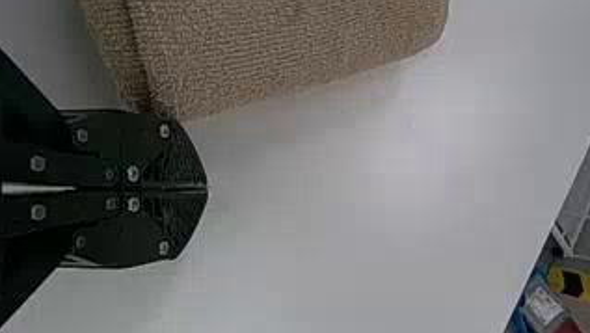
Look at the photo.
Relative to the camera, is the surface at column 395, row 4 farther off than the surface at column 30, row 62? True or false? true
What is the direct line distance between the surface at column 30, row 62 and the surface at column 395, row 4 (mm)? Measured point to point, the surface at column 30, row 62 and the surface at column 395, row 4 are 185 mm apart.
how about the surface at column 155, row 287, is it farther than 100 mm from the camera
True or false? true
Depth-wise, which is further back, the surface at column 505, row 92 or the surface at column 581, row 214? Of the surface at column 505, row 92 and the surface at column 581, row 214, the one farther from the camera is the surface at column 581, row 214.
